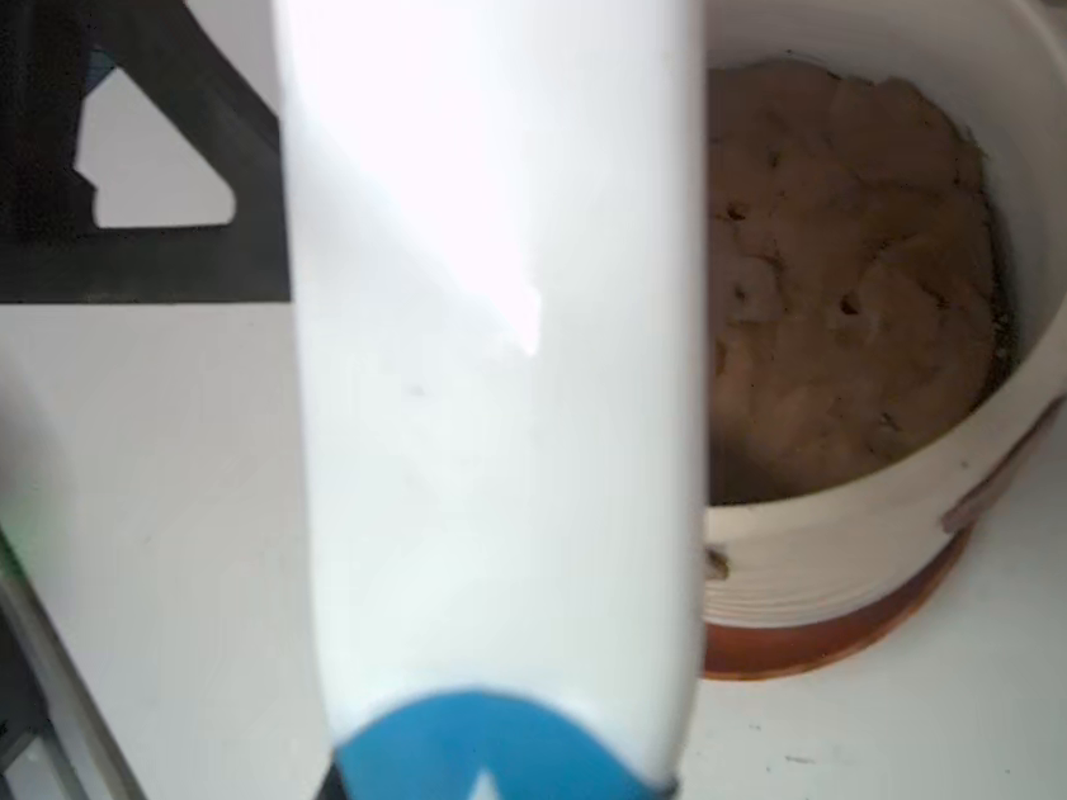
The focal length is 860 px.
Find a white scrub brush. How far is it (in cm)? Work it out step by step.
Pixel: (477, 116)
Endpoints: (289, 291), (704, 276)
Span in the image = √((704 − 289)² + (291 − 276)²) = 415 px
Real span ≈ 3.4 cm
Distance = focal length × real span / span in the image = 860 × 3.4 / 415 = 7.0 cm
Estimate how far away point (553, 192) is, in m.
0.07
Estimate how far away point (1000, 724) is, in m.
0.30
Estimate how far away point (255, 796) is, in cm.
37.1
